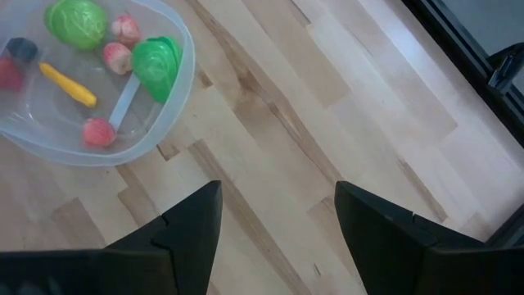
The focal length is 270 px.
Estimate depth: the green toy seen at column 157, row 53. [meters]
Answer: 0.250 m
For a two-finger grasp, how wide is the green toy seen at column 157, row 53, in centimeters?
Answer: 4.4 cm
